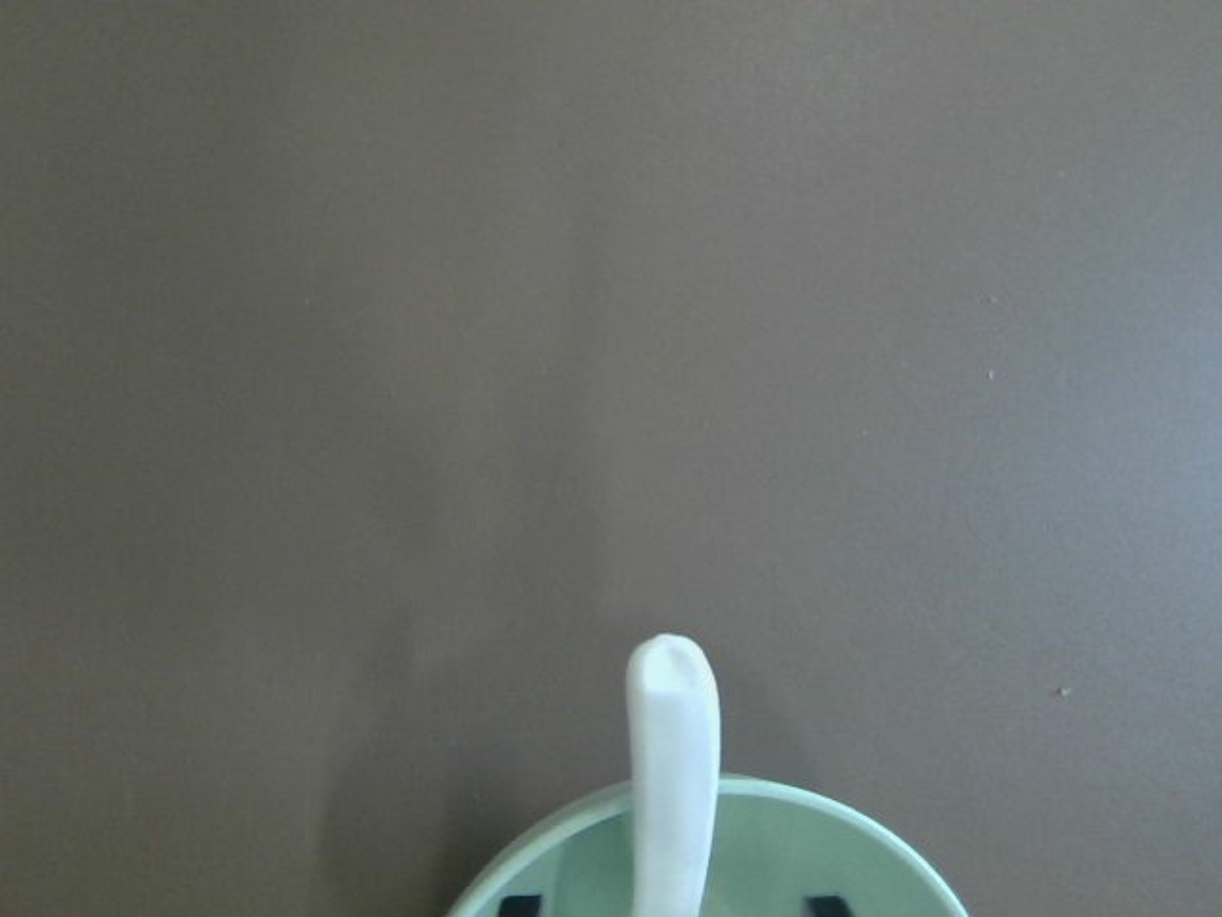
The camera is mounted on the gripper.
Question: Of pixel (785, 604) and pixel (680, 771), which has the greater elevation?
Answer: pixel (680, 771)

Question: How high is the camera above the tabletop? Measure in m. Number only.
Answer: 0.235

